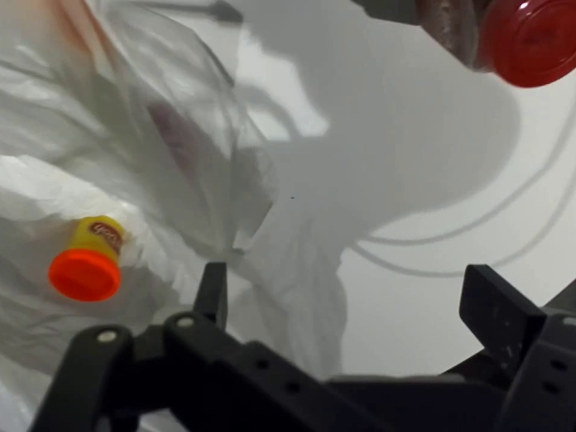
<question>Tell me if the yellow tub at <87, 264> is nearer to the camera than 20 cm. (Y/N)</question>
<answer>N</answer>
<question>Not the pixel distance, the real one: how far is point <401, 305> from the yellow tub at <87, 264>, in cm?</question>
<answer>approximately 31.3 cm</answer>
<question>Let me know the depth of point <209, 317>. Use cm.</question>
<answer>approximately 12.3 cm</answer>
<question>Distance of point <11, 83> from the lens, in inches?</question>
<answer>approximately 7.1 in</answer>
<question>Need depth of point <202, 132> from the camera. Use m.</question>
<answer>approximately 0.299 m</answer>
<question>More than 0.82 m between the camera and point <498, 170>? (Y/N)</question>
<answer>N</answer>
